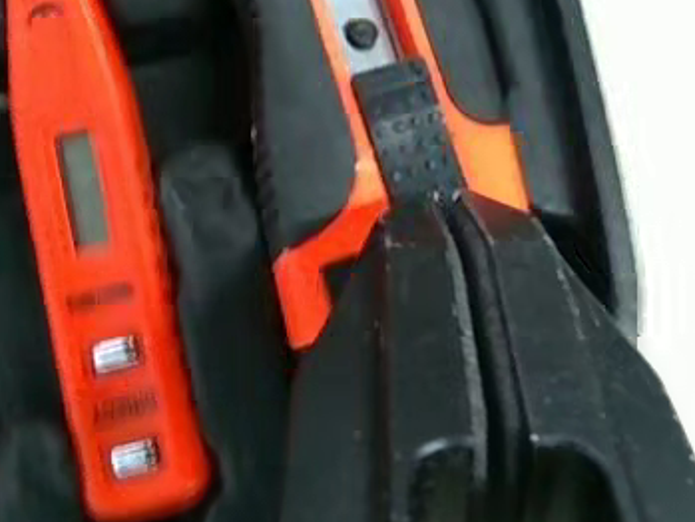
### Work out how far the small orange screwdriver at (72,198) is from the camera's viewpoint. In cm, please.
10.8 centimetres.

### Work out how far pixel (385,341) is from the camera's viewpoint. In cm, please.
6.6 centimetres.

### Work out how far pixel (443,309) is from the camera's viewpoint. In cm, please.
6.9 centimetres.

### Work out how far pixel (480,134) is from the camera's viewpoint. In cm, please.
10.7 centimetres.

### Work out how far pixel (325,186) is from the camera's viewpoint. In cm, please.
10.4 centimetres.

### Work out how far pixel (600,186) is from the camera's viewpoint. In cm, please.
10.9 centimetres.

